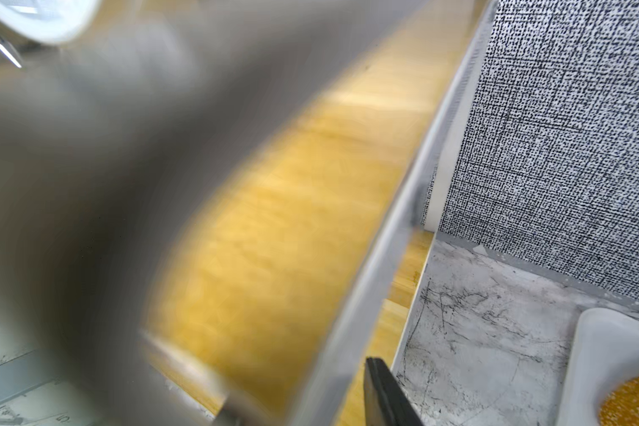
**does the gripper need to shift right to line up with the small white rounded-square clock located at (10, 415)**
Nope

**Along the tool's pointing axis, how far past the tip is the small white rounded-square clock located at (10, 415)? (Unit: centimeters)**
10

